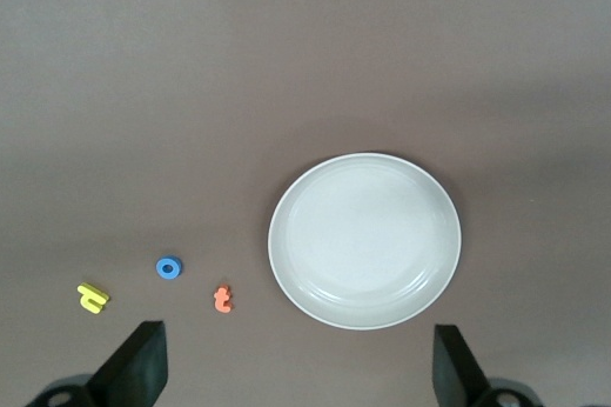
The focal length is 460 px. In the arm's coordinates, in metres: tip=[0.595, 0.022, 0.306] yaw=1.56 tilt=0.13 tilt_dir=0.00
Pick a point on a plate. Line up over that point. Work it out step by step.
Plate: at (367, 234)
Spot straight below the gripper: (319, 152)
Offset right in the image ≈ 0.049 m
Offset up in the image ≈ -0.089 m
Image right, in the arm's axes = (cos(yaw), sin(yaw)) = (cos(1.56), sin(1.56)) = (0.011, 1.000)
Image up, in the arm's axes = (-sin(yaw), cos(yaw)) = (-1.000, 0.011)
Move = offset right * image right + offset up * image up = 0.049 * (0.011, 1.000) + (-0.089) * (-1.000, 0.011) = (0.090, 0.048) m
Goal = tip + move = (0.595, 0.022) + (0.090, 0.048) = (0.685, 0.070) m
Length of the move = sqrt(0.090^2 + 0.048^2) = 0.102 m
Lined up before moving (within 0.02 m)? 0.102 >= 0.02, so no
